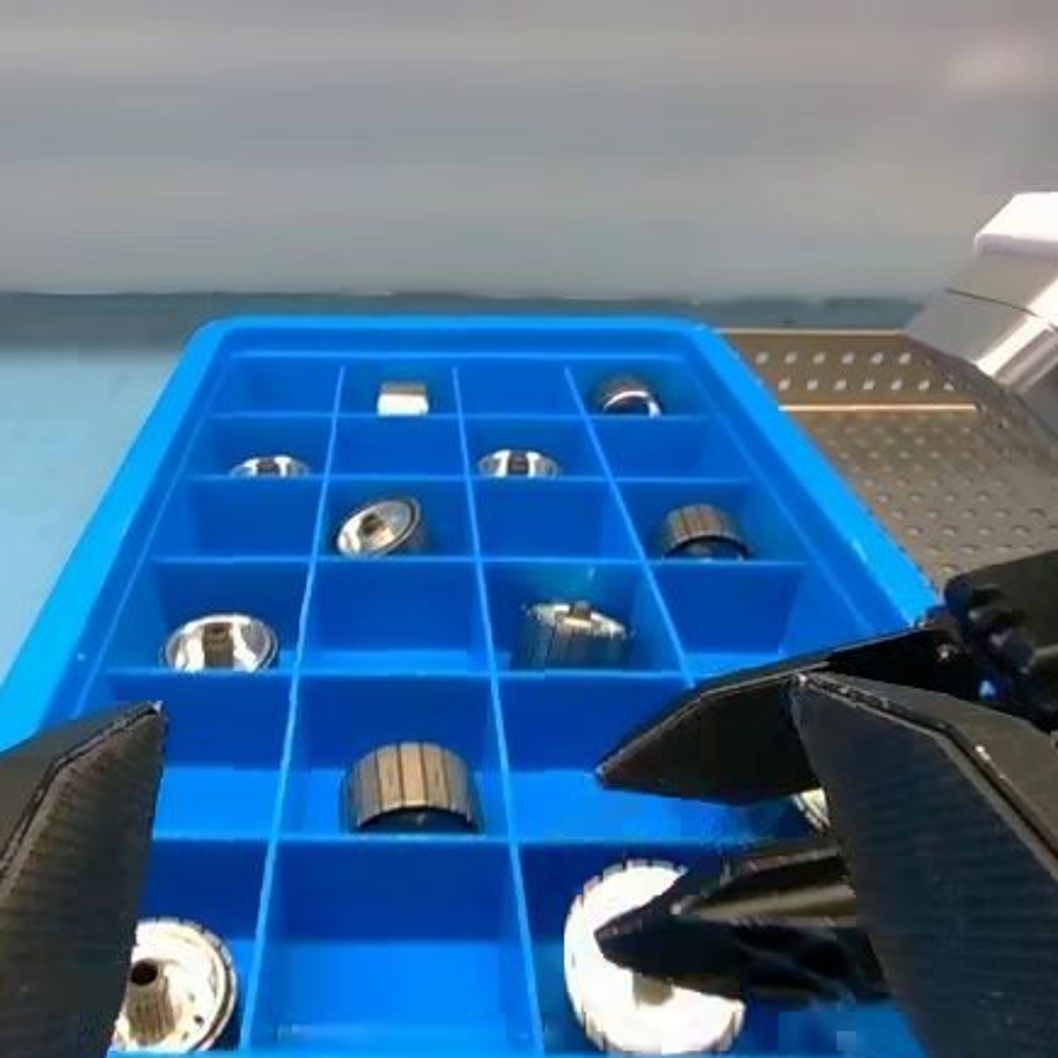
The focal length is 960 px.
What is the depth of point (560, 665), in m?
0.28
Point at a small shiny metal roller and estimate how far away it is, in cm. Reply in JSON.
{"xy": [407, 784], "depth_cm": 21.7}
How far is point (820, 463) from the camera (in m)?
0.31
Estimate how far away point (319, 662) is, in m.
0.29
